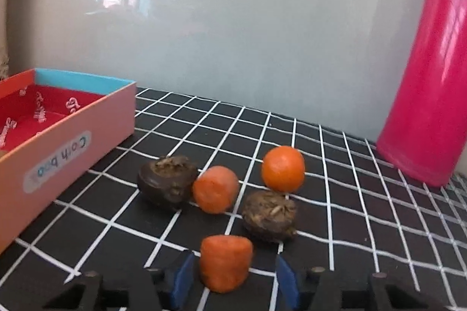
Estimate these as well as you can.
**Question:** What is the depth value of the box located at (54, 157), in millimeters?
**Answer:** about 173 mm

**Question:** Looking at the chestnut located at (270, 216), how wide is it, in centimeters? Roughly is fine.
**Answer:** about 4 cm

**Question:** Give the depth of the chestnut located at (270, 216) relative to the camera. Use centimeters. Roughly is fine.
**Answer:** about 19 cm

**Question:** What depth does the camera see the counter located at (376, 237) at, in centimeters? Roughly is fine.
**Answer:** about 23 cm

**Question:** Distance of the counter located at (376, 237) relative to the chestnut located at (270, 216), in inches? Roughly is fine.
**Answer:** about 4 in

